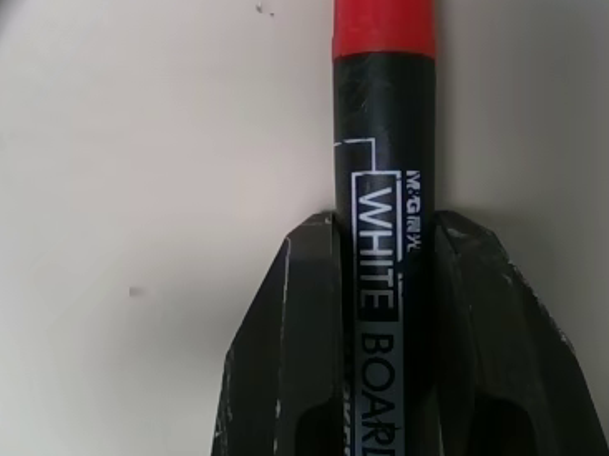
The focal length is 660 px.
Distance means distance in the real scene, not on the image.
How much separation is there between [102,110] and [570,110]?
0.09 meters

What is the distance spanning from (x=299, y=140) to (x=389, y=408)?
50 millimetres

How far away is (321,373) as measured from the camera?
0.269 feet

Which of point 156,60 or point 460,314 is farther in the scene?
point 156,60

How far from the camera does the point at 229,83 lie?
4.71 inches

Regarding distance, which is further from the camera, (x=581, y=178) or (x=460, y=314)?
(x=581, y=178)

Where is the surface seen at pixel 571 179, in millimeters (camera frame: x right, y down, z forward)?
(49, -9, 118)

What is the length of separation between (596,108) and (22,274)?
0.359 ft

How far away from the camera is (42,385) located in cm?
12.3

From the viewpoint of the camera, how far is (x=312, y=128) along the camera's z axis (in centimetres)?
12.1

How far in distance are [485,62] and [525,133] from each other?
0.01 metres

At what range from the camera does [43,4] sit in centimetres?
11.8

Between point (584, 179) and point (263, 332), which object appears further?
point (584, 179)

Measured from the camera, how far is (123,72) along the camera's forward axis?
11.9 cm

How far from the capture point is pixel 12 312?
0.12 metres

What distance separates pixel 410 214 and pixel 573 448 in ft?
0.15

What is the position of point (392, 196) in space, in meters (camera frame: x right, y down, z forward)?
(0.015, -0.005, 0.108)

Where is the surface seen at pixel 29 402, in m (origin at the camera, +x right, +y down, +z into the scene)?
(-0.050, 0.032, 0.124)

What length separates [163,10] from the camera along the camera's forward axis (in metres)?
0.12

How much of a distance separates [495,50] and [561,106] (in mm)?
16

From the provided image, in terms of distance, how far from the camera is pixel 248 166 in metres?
0.12
